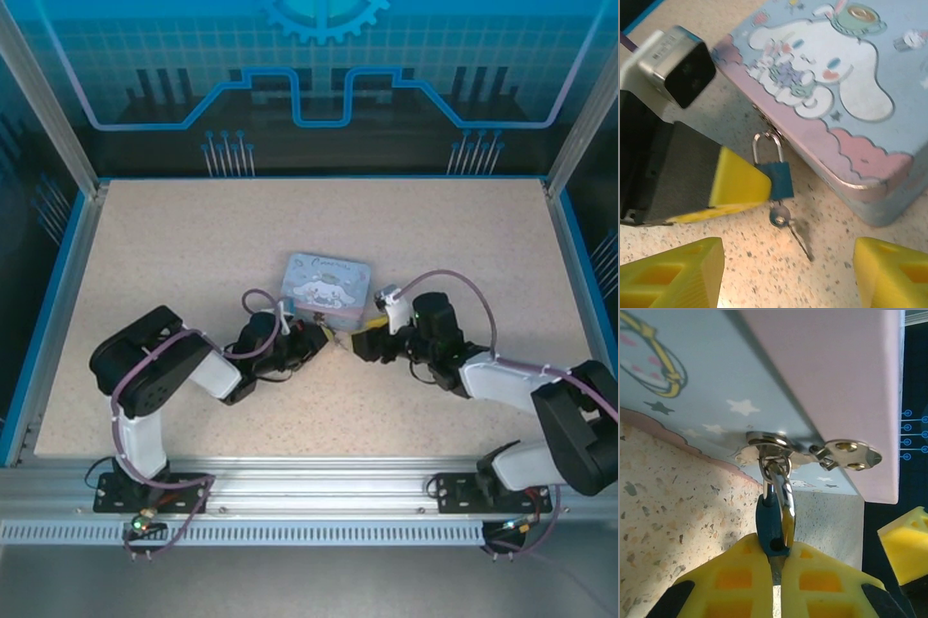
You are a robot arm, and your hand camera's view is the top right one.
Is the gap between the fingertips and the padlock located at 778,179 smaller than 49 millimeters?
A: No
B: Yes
A
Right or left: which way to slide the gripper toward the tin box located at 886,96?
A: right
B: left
A
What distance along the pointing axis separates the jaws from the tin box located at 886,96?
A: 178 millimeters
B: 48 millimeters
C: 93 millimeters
B
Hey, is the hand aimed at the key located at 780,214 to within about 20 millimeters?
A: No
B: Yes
A
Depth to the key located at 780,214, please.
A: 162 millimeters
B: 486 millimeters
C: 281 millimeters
A
